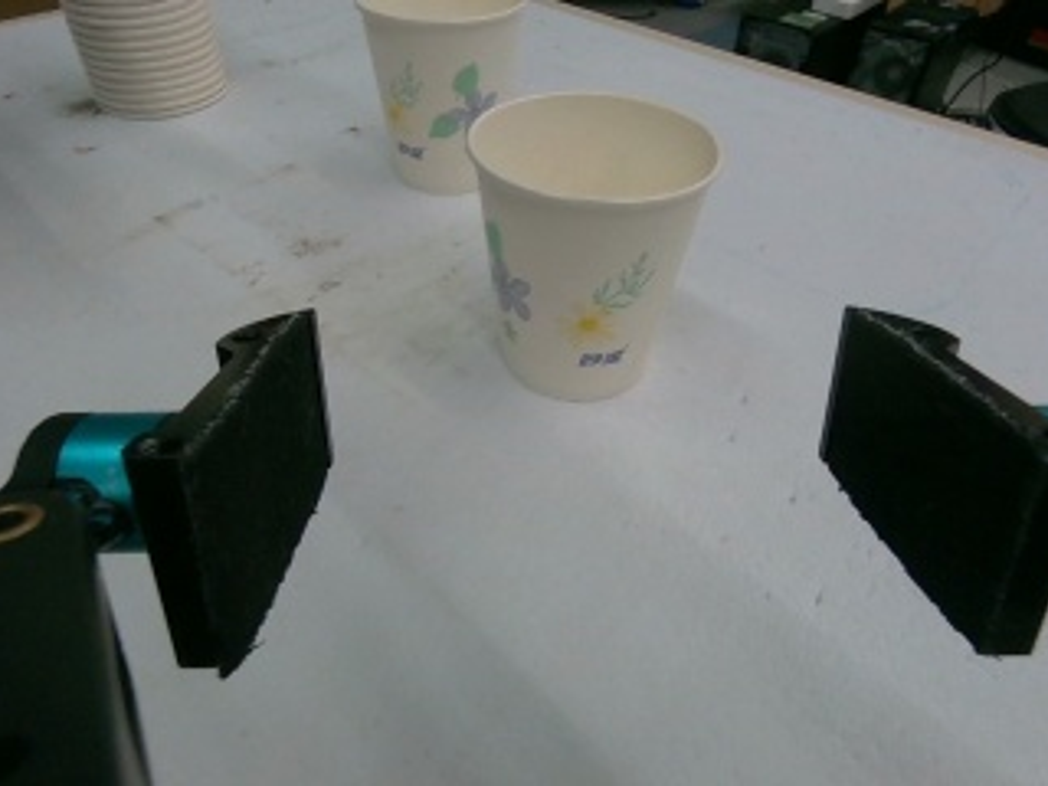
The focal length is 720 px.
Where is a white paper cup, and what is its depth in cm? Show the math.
Position in the image: (594, 162)
Edges: (594, 96), (594, 397)
Span in the image = 397 − 96 = 301 px
Real span ≈ 9.7 cm
Depth = focal length × real span ÷ span in the image = 720 × 9.7 ÷ 301 = 23.2 cm
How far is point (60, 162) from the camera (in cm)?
35.3
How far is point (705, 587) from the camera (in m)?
0.19
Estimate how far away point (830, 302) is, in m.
0.28
